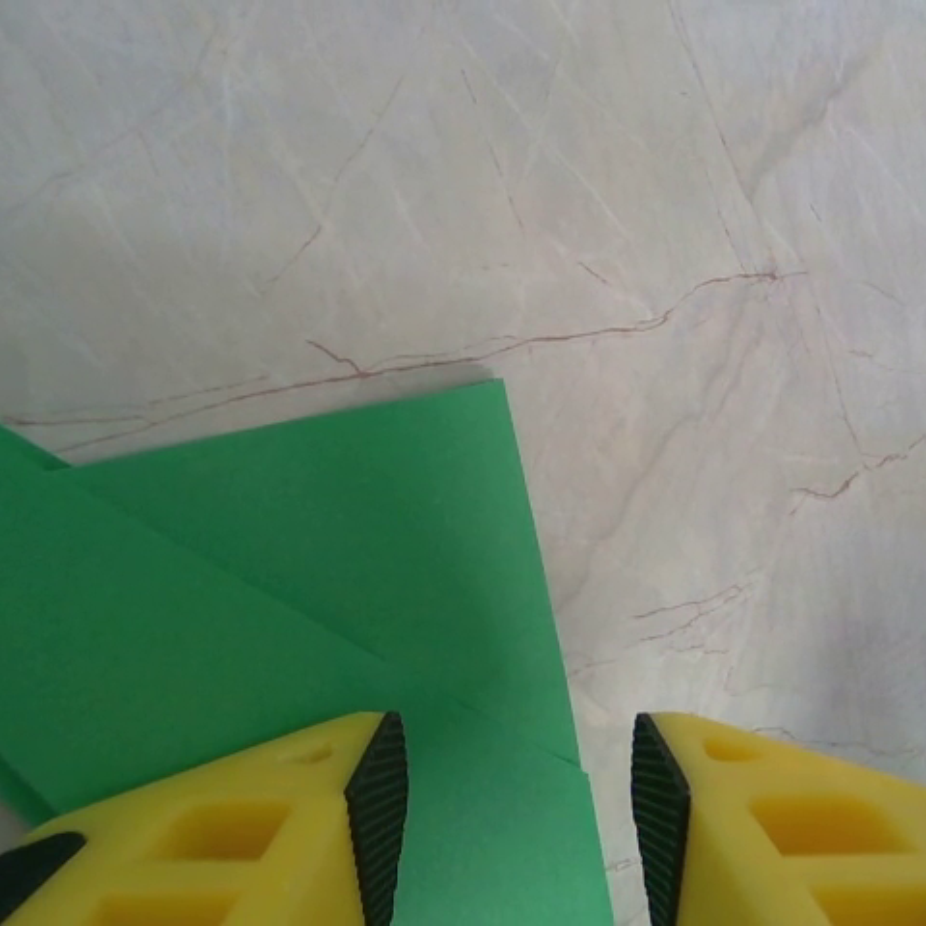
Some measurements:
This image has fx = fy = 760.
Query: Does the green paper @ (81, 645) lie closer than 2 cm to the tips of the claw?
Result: Nope
